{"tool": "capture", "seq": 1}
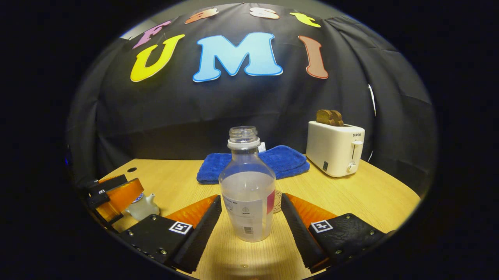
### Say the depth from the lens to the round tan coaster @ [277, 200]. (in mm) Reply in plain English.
The round tan coaster @ [277, 200] has a depth from the camera of 241 millimeters.

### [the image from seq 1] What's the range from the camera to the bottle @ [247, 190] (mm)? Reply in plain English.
The bottle @ [247, 190] lies at roughly 96 millimeters from the camera.

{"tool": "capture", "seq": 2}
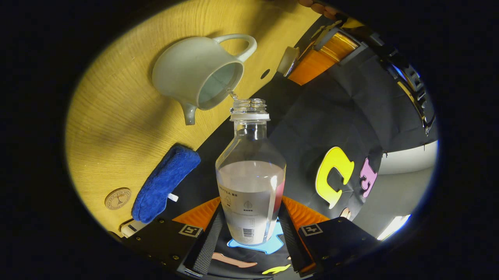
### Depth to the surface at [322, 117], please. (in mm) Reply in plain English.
The distance between the lens and the surface at [322, 117] is 531 millimeters.

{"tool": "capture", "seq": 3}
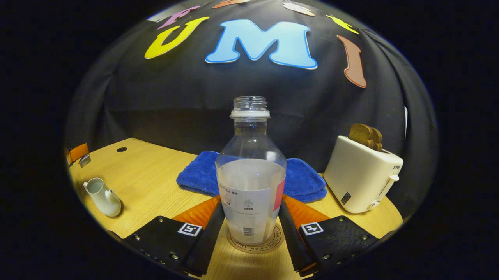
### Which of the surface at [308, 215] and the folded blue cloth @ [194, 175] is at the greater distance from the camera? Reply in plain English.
Seen from the camera, of the surface at [308, 215] and the folded blue cloth @ [194, 175] the further one is the folded blue cloth @ [194, 175].

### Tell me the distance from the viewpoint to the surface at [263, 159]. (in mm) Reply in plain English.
From the lens, the surface at [263, 159] is about 87 millimeters away.

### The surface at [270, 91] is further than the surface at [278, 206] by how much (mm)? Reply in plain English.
From the viewpoint, the surface at [270, 91] is farther than the surface at [278, 206] by approximately 222 millimeters.

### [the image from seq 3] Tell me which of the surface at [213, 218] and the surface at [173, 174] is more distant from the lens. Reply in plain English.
Between the surface at [213, 218] and the surface at [173, 174], the more distant from the lens is the surface at [173, 174].

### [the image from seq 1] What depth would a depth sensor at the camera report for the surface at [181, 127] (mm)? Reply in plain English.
The distance between the lens and the surface at [181, 127] is 442 millimeters.

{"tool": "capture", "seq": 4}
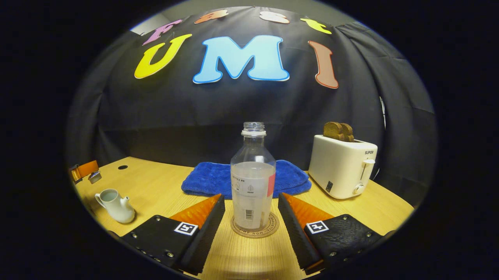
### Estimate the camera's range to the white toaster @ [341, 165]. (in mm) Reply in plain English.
Along the camera's viewing axis, the white toaster @ [341, 165] is 222 millimeters out.

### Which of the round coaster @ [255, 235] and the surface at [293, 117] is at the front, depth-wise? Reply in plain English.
Out of the round coaster @ [255, 235] and the surface at [293, 117], closest to the camera is the round coaster @ [255, 235].

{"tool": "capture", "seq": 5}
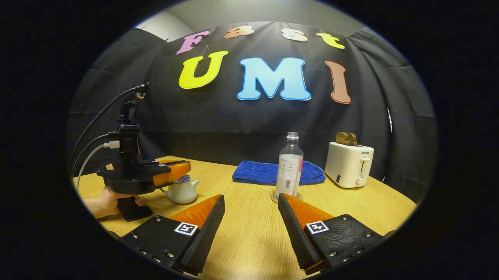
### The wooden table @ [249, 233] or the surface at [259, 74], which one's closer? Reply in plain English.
Of the surface at [259, 74] and the wooden table @ [249, 233], the camera is closer to the wooden table @ [249, 233].

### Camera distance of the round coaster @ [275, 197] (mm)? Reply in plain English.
Measured from the camera, the round coaster @ [275, 197] is 299 millimeters away.

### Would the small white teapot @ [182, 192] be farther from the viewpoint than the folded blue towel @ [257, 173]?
no

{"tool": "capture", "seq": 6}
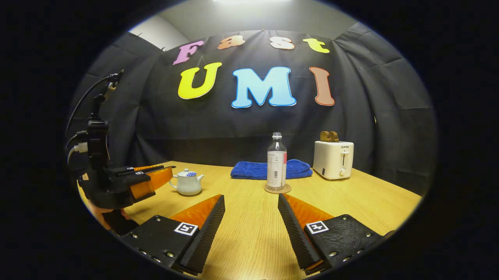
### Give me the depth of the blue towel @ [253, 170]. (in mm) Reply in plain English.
The blue towel @ [253, 170] sits 518 millimeters from the camera.

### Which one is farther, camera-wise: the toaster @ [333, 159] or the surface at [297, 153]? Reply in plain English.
Looking at the toaster @ [333, 159] and the surface at [297, 153], the one further back is the surface at [297, 153].

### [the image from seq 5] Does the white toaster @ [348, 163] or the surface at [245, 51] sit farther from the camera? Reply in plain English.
Between the white toaster @ [348, 163] and the surface at [245, 51], the object deeper in the scene is the surface at [245, 51].

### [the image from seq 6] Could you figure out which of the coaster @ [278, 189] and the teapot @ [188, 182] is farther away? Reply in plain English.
As for the coaster @ [278, 189] and the teapot @ [188, 182], the farther away is the coaster.

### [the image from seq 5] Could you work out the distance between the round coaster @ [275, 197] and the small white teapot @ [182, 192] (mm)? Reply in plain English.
Measured point to point, the round coaster @ [275, 197] and the small white teapot @ [182, 192] are 238 millimeters apart.

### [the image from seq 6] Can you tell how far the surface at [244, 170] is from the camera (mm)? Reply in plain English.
The distance between the lens and the surface at [244, 170] is 506 millimeters.

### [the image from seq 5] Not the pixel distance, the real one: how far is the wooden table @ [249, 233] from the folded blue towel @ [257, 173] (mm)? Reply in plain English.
In the real scene, the wooden table @ [249, 233] and the folded blue towel @ [257, 173] are separated by 282 millimeters, point to point.

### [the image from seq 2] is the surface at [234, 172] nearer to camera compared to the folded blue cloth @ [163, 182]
yes

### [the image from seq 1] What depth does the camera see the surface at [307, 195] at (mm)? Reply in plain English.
Seen from the camera, the surface at [307, 195] lies at a depth of 247 millimeters.

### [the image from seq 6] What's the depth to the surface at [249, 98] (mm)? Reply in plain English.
The distance between the lens and the surface at [249, 98] is 642 millimeters.

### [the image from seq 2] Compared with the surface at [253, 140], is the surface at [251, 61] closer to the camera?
no

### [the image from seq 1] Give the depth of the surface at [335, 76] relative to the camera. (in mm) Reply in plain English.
In camera coordinates, the surface at [335, 76] has a depth of 434 millimeters.

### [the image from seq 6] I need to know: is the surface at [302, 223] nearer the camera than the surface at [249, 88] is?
yes

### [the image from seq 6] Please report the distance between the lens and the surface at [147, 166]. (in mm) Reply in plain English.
The distance between the lens and the surface at [147, 166] is 618 millimeters.

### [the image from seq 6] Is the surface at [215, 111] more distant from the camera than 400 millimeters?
yes

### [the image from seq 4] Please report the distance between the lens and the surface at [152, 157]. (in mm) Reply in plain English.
Measured from the camera, the surface at [152, 157] is 442 millimeters away.

